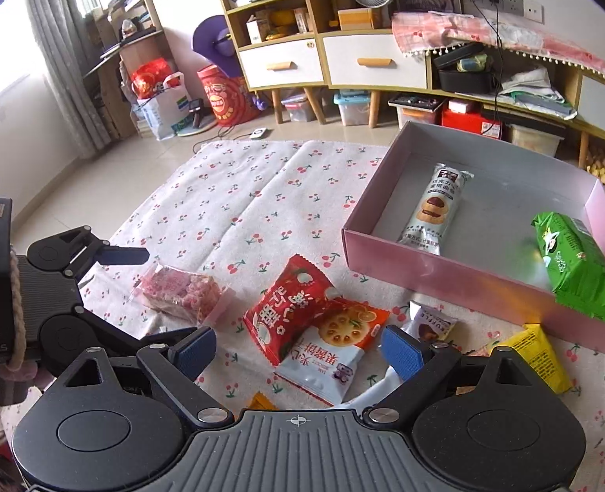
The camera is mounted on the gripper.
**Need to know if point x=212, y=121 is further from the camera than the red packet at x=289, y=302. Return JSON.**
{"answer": true}

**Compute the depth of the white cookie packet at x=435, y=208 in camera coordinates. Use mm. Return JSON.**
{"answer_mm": 217}

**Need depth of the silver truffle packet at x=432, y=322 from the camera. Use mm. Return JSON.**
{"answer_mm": 175}

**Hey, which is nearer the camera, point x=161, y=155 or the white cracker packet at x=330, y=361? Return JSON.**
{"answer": "white cracker packet at x=330, y=361"}

